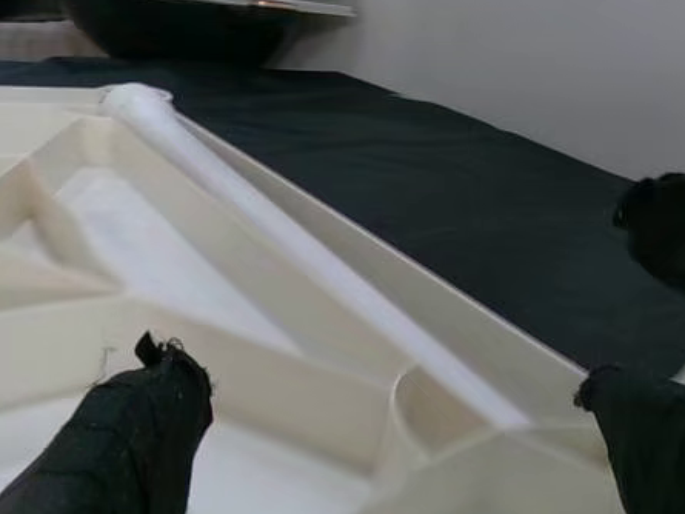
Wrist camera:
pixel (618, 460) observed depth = 9cm.
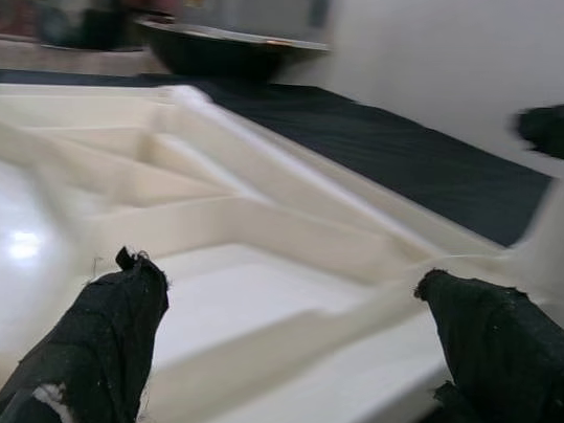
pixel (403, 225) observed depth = 29cm.
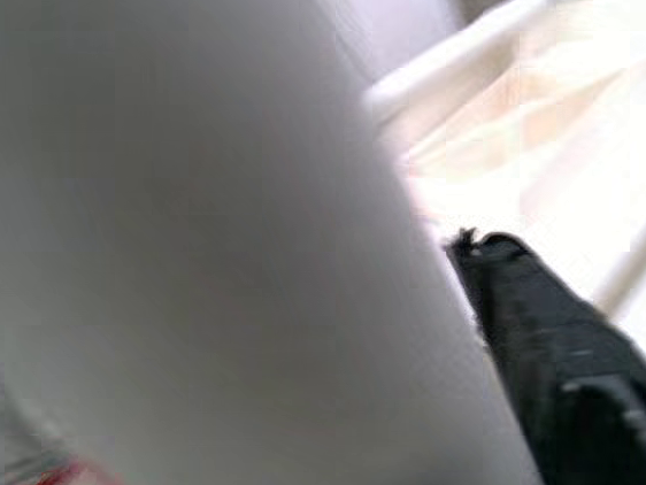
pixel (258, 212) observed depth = 5cm.
